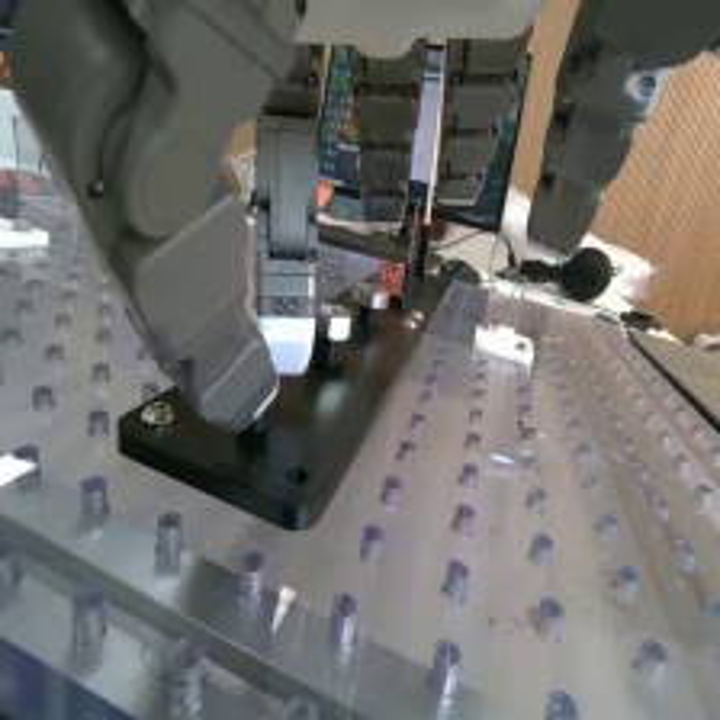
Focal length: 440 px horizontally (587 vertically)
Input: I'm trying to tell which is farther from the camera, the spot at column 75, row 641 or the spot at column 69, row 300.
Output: The spot at column 69, row 300
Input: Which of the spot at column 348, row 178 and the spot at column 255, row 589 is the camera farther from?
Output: The spot at column 348, row 178
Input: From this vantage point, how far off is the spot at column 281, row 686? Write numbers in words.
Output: Eighty-seven millimetres
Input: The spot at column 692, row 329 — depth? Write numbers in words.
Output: Two thousand four hundred forty-one millimetres
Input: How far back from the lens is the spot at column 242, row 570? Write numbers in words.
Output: One hundred eight millimetres
